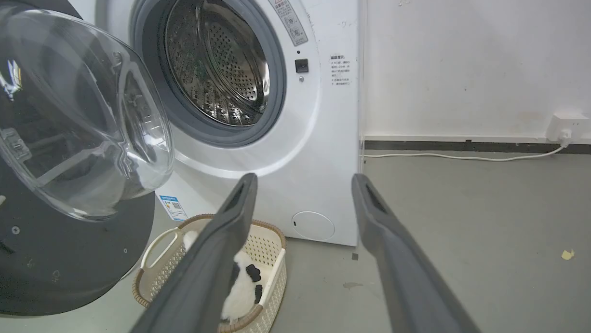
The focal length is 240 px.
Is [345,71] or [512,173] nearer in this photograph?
[345,71]

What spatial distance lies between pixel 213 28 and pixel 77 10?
30.9cm

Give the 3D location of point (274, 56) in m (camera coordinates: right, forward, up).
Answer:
(-0.038, 0.414, 0.193)

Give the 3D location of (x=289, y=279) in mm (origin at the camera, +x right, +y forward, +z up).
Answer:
(-16, 606, -289)

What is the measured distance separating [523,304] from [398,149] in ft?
2.136

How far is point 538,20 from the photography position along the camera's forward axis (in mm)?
652

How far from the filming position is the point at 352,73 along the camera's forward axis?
376 mm

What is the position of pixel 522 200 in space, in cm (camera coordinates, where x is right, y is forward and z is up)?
(69.4, 69.6, -10.4)

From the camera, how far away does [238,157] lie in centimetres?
57.3

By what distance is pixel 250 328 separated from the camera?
1.347ft

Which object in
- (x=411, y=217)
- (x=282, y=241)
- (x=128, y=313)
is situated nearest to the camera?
(x=282, y=241)

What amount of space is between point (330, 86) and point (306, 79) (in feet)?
0.164

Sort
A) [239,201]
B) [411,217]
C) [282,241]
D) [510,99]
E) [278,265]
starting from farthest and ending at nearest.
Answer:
[510,99] > [411,217] > [282,241] > [278,265] > [239,201]

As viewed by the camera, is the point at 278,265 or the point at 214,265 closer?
the point at 214,265

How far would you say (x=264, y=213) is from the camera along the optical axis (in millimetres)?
637

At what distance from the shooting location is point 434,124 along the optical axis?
0.913 m

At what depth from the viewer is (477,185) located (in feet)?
2.556

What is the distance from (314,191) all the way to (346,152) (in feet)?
0.429

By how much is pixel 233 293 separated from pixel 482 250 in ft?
2.027

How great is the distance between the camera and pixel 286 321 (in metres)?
0.526

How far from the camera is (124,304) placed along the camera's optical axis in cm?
60.6

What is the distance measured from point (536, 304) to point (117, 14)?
1049 millimetres

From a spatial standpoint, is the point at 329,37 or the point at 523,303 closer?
the point at 329,37
